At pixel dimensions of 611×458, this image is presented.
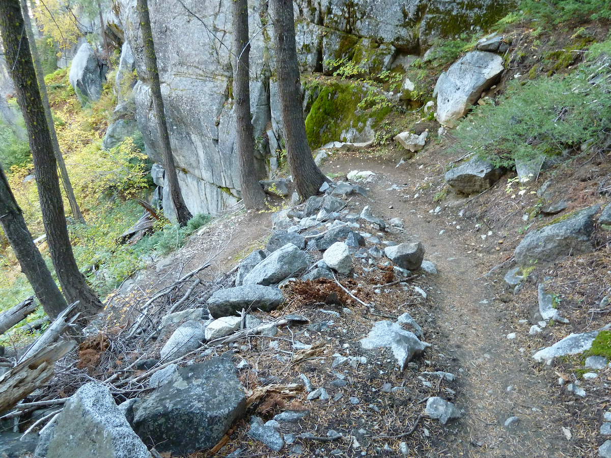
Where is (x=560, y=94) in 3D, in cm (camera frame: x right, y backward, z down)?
(380, -531, -200)

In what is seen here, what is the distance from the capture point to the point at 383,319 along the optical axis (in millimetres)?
3877

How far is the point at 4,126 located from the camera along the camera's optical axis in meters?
20.7

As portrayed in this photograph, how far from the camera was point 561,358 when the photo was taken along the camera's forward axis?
3.22 m

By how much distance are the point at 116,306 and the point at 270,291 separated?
395cm

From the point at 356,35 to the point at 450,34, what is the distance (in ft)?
11.1

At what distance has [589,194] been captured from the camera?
15.2 feet

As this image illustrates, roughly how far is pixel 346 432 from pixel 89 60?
28.5 metres

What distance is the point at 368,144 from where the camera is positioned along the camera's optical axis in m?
12.0

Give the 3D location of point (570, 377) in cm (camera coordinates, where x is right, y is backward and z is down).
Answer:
(223, -301, 126)

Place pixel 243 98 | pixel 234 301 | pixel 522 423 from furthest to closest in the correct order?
1. pixel 243 98
2. pixel 234 301
3. pixel 522 423

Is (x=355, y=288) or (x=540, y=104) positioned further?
(x=540, y=104)

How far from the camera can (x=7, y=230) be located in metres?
5.04

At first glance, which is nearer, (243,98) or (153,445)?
(153,445)

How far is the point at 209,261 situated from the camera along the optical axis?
6137 mm

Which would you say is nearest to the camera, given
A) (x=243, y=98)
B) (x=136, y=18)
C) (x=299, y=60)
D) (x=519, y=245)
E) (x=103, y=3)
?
(x=519, y=245)

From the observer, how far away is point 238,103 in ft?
30.7

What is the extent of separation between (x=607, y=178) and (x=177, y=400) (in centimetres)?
548

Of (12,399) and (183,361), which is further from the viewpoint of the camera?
(183,361)

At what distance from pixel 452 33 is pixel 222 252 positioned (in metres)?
9.63

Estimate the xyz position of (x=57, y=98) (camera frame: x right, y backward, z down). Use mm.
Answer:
(-18305, -26375, -9614)

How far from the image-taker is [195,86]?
15.1 m

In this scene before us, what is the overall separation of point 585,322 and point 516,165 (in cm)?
346
